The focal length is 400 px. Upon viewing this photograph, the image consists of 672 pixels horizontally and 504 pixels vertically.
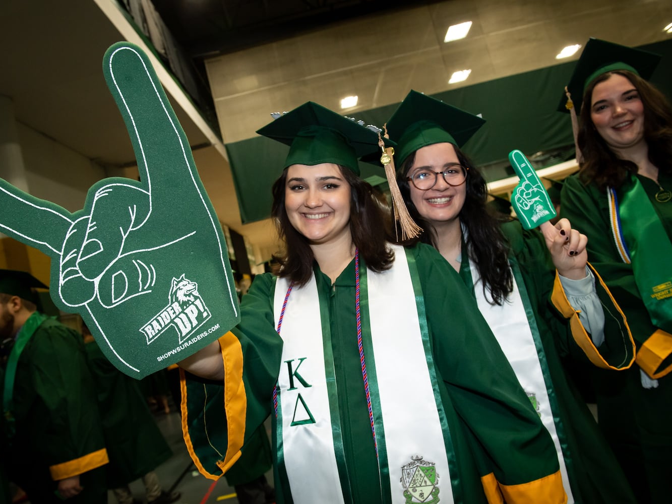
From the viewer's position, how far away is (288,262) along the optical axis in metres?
1.48

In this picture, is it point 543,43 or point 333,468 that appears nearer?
point 333,468

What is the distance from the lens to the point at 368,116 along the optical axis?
5216 mm

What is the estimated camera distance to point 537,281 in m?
1.59

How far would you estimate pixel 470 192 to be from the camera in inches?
68.2

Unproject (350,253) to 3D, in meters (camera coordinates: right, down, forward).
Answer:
(0.05, 0.01, 1.46)

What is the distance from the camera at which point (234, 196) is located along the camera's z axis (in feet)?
33.3

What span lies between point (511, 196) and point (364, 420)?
3.03ft

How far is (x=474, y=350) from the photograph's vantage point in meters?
1.10

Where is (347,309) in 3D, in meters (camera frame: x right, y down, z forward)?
(0.04, 0.19, 1.30)

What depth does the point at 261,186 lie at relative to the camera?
16.4ft

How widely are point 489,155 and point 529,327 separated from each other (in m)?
3.95

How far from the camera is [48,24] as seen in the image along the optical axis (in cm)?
351

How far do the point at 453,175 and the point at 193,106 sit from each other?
20.4 ft

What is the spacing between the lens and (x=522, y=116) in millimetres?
4992

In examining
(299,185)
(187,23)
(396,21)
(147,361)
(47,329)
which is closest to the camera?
(147,361)

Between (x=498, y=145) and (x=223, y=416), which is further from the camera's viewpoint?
(x=498, y=145)

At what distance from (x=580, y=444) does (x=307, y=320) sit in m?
1.04

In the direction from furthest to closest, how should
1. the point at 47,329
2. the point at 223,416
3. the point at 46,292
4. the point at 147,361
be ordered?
the point at 46,292, the point at 47,329, the point at 223,416, the point at 147,361

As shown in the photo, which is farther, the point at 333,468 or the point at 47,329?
the point at 47,329

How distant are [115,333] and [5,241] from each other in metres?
4.73

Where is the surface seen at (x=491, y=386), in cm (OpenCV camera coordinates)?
(41, 35, 106)

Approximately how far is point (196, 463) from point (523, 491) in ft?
2.77
